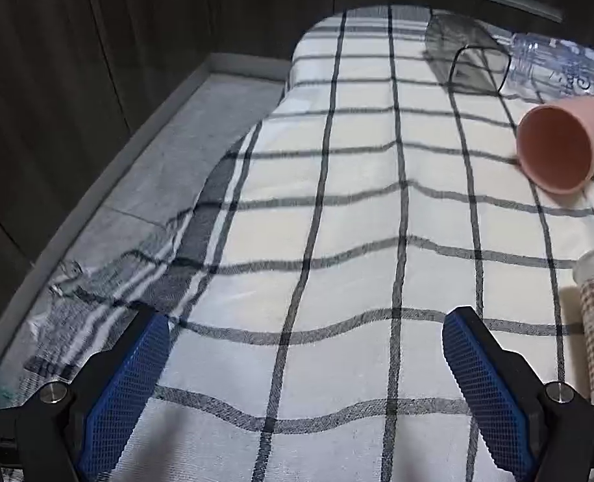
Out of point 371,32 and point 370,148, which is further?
point 371,32

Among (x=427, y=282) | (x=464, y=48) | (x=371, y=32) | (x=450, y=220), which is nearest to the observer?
(x=427, y=282)

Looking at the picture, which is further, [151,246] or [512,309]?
[151,246]

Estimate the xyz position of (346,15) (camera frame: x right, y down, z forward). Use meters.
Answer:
(0.064, -0.294, 0.462)

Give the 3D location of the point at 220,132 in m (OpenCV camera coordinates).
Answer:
(-0.207, -0.290, 1.031)

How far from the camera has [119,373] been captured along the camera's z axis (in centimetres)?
8.2

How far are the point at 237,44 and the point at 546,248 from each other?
3.550 feet

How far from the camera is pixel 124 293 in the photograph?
0.202 m

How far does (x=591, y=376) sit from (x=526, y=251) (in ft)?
0.332

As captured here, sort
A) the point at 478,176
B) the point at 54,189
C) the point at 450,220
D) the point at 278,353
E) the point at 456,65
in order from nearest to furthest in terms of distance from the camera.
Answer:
the point at 278,353, the point at 450,220, the point at 478,176, the point at 456,65, the point at 54,189

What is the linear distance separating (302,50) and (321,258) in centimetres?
27.0

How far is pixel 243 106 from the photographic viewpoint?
1091mm

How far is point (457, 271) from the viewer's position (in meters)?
0.239

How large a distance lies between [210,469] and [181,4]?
3.458 ft

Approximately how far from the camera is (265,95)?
112.3 cm

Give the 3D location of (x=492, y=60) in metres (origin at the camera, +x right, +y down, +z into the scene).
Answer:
(0.194, -0.176, 0.331)

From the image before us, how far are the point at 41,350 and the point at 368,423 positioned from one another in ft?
0.541

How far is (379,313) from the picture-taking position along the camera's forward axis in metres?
0.222

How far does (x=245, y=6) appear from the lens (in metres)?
0.968

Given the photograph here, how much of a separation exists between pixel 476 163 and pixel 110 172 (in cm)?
81.6

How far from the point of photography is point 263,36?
1.031 metres

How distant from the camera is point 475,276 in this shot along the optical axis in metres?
0.236

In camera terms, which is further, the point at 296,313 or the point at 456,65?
the point at 456,65
